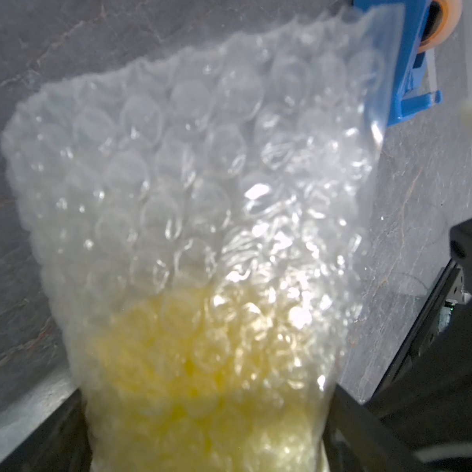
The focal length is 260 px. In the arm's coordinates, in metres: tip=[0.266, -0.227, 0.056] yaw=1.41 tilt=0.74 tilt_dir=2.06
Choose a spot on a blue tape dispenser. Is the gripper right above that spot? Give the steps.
Blue tape dispenser: pixel (412, 60)
Going straight down, the gripper lands at: (152, 341)
Gap right in the image ≈ 0.210 m
Gap up in the image ≈ 0.179 m
Image right, in the arm's axes = (cos(yaw), sin(yaw)) = (cos(1.41), sin(1.41)) = (0.160, 0.987)
Image up, in the arm's axes = (-sin(yaw), cos(yaw)) = (-0.987, 0.160)
Move = gap right * image right + gap up * image up = 0.210 * (0.160, 0.987) + 0.179 * (-0.987, 0.160) = (-0.143, 0.236) m
Goal = tip + move = (0.266, -0.227) + (-0.143, 0.236) = (0.123, 0.009) m
Length of the move = sqrt((-0.143)^2 + 0.236^2) = 0.276 m
Lined up (within 0.02 m)? 0.276 >= 0.02, so no
